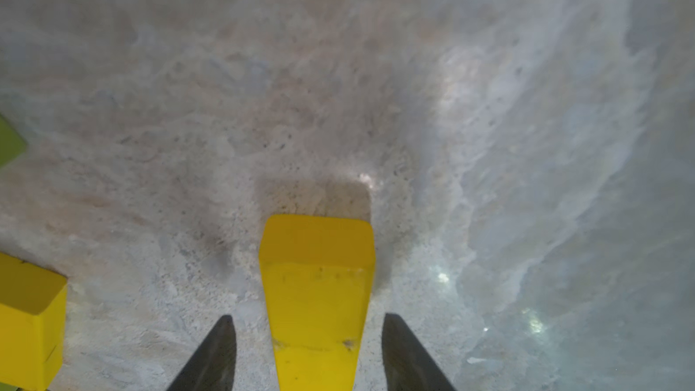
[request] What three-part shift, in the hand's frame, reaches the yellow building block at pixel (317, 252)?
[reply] 0.1 cm right, 3.4 cm up, 0.6 cm back
